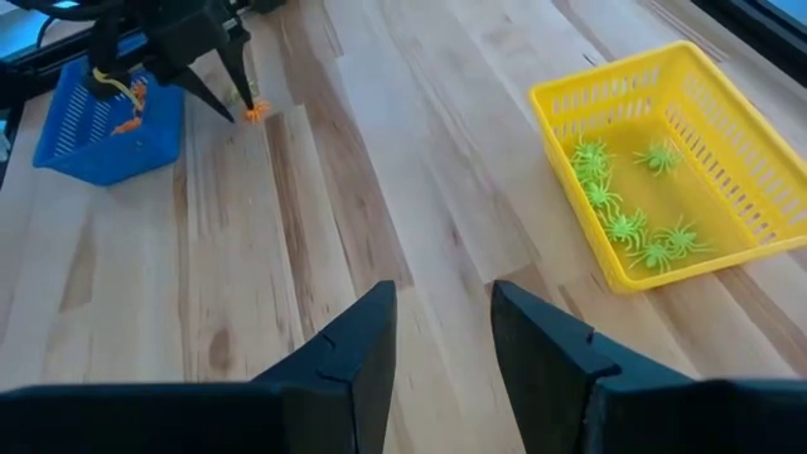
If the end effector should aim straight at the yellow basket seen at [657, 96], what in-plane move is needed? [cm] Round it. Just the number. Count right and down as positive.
(17, -4)

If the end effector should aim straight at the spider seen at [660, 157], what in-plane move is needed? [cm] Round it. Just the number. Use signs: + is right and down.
(17, 0)

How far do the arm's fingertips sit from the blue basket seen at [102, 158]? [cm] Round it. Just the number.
41

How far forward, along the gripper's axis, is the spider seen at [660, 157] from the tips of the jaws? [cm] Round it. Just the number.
20

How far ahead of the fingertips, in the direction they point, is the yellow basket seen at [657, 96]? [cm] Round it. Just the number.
22

